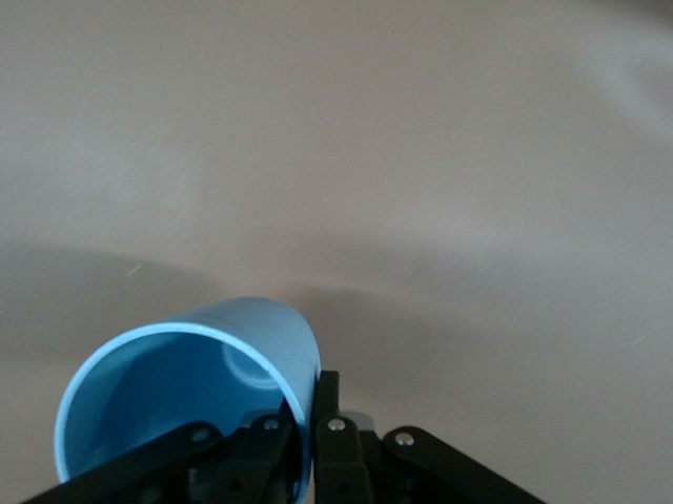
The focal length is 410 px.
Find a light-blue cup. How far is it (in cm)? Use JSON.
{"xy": [218, 362], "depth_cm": 21.2}
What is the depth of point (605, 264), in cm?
35.7
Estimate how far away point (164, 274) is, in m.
0.294
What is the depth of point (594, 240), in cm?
35.4
